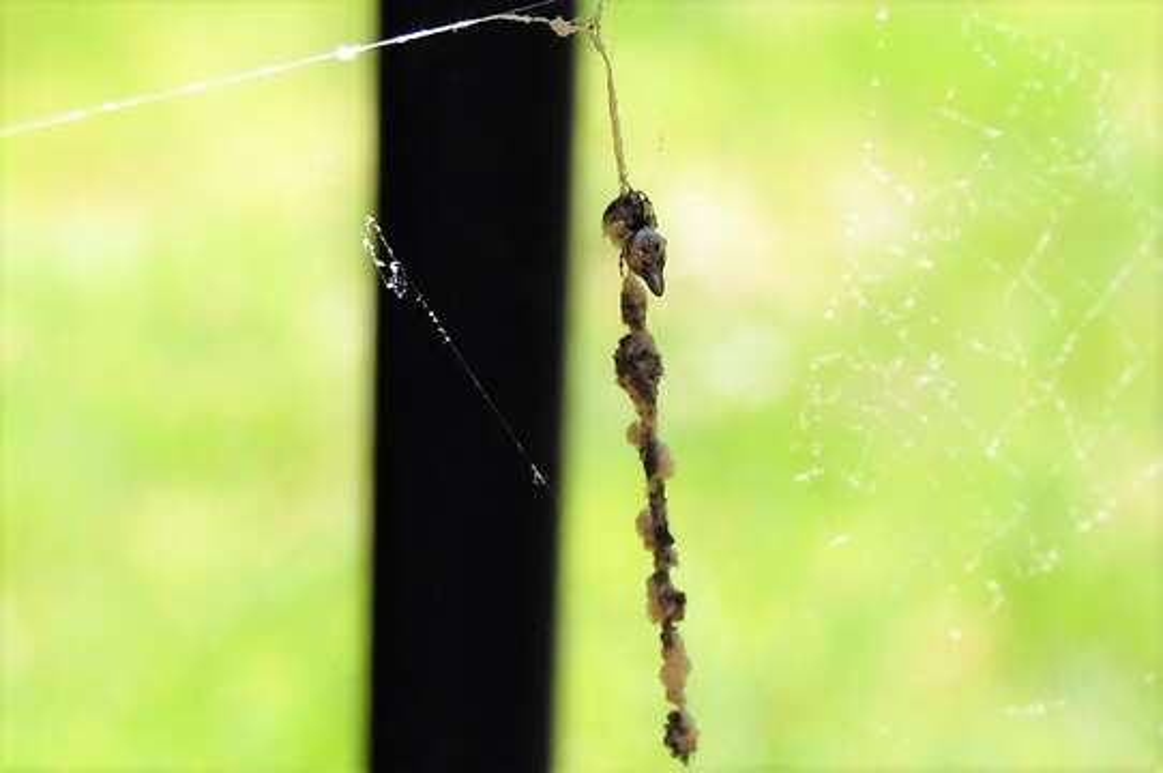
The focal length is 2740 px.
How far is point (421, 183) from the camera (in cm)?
21.1
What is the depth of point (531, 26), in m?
0.213
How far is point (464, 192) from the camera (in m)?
0.212
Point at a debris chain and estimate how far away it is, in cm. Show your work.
Position in the image: (651, 449)
Edge pixels: (629, 192), (681, 759)
Span in the image = sqrt((681 - 629)^2 + (759 - 192)^2) = 569 px
Physical span: about 4.2 cm
Depth = focal length * physical span / span in the image = 2740 * 4.2 / 569 = 20.2 cm
